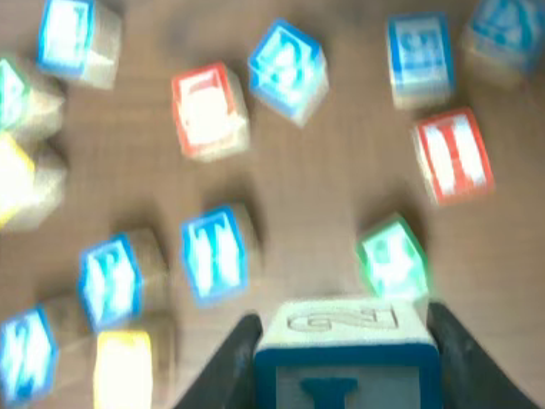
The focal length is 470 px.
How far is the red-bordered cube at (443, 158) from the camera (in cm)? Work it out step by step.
Physical span: about 3.3 cm
Edge pixels: (420, 166), (483, 147)
Span in the image = sqrt((483 - 420)^2 + (166 - 147)^2) = 66 px
Depth = focal length * physical span / span in the image = 470 * 3.3 / 66 = 23.5 cm
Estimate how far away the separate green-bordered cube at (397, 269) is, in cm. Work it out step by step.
Physical span: about 4.2 cm
Edge pixels: (372, 228), (414, 298)
Span in the image = sqrt((414 - 372)^2 + (298 - 228)^2) = 82 px
Depth = focal length * physical span / span in the image = 470 * 4.2 / 82 = 24.1 cm
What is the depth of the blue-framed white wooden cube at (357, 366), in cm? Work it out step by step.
Physical span: about 2.8 cm
Edge pixels: (255, 366), (439, 366)
Span in the image = 439 - 255 = 184 px
Depth = focal length * physical span / span in the image = 470 * 2.8 / 184 = 7.2 cm
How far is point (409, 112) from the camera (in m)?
0.268
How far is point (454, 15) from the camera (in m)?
0.267
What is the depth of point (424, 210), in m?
0.265
